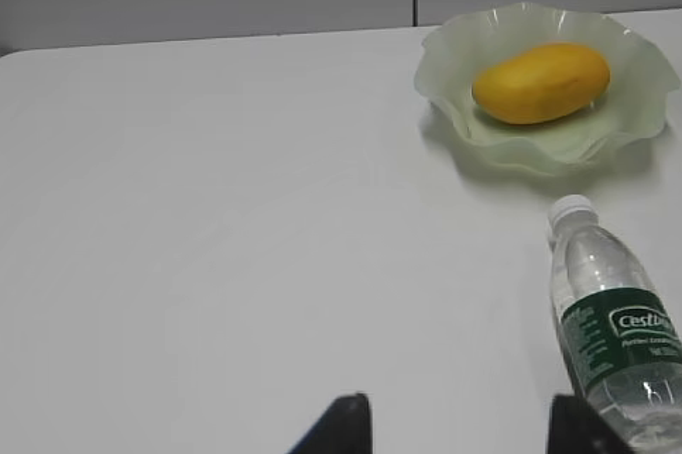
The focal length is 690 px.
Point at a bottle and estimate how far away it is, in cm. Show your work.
Location: (634, 375)
Edge pixels: (565, 346), (659, 302)
Apparent size = sqrt((659 - 565)^2 + (346 - 302)^2) = 104 px
Real size ≈ 5.8 cm
Depth = focal length * real size / apparent size = 690 * 5.8 / 104 = 38.5 cm
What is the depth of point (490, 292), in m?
0.45
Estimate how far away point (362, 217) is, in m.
0.50
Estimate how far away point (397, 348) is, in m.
0.42
